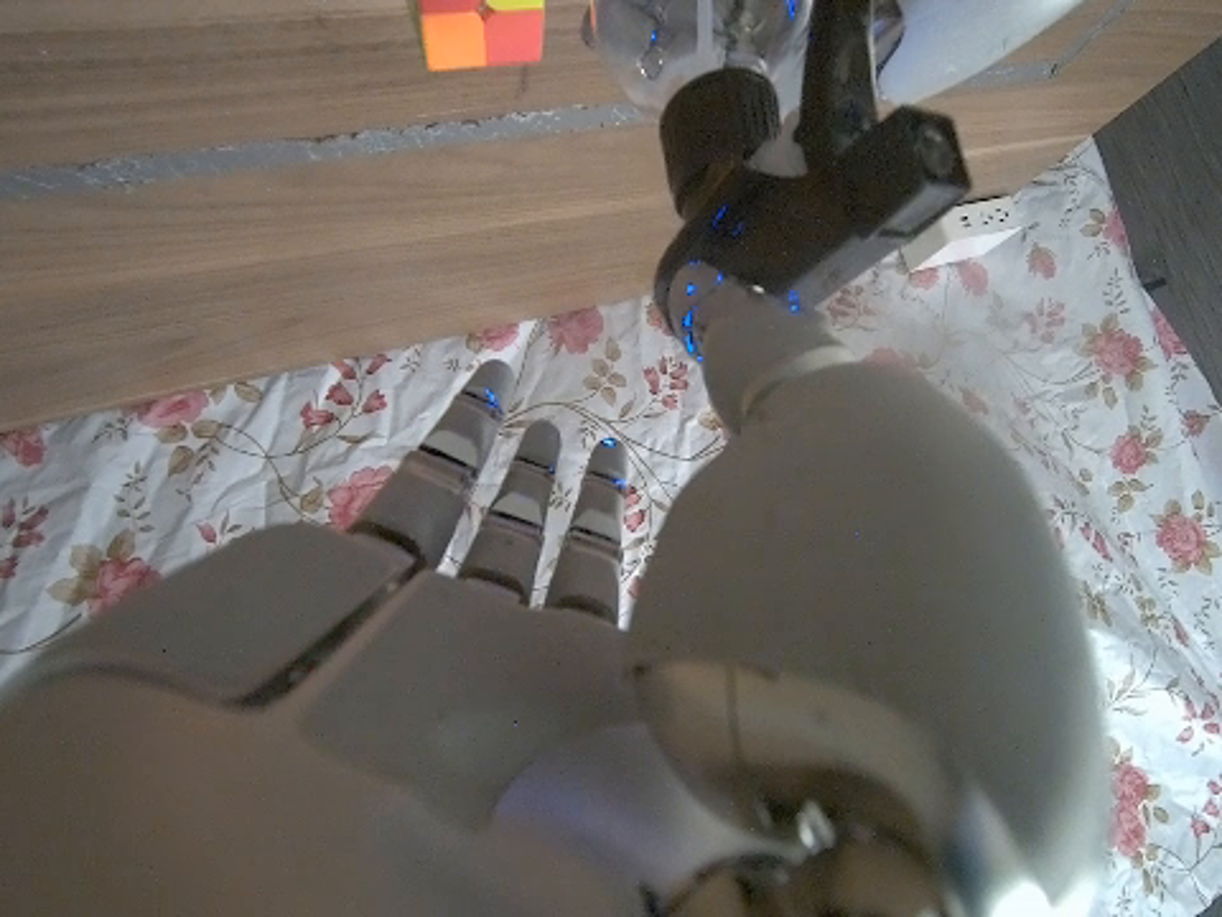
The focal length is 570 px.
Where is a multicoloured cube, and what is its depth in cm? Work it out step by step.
Pixel: (464, 36)
Edge pixels: (423, 35), (540, 35)
Span in the image = 540 - 423 = 117 px
Actual span ≈ 4.6 cm
Depth = focal length · actual span / span in the image = 570 · 4.6 / 117 = 22.4 cm
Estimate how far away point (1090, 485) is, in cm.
76.9
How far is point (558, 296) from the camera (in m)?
0.572
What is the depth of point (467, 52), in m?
0.233
